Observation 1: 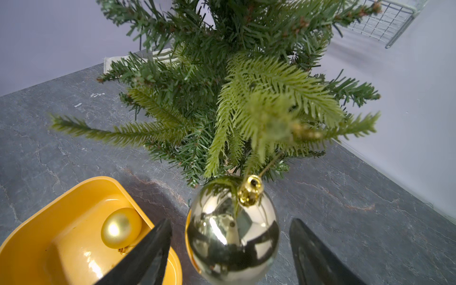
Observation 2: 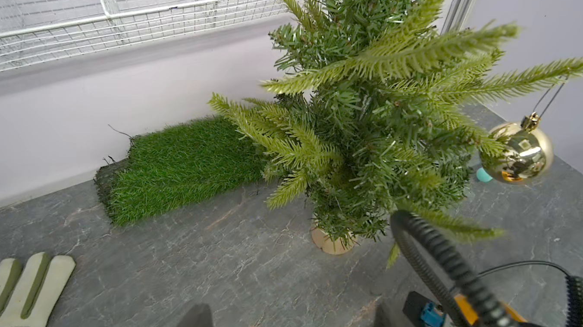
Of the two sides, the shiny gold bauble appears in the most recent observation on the right.
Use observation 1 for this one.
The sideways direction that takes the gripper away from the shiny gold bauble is right.
